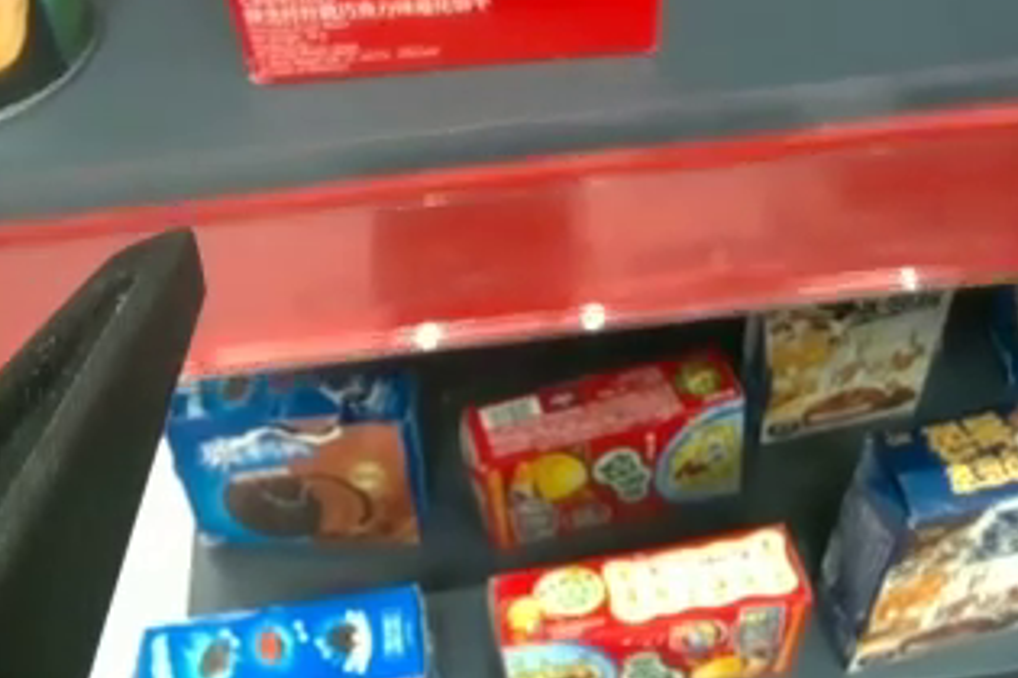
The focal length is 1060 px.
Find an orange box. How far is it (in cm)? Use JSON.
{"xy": [631, 627], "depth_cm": 48.1}
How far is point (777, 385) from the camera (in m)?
0.599
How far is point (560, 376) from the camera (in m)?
0.587
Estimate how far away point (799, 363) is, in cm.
58.8
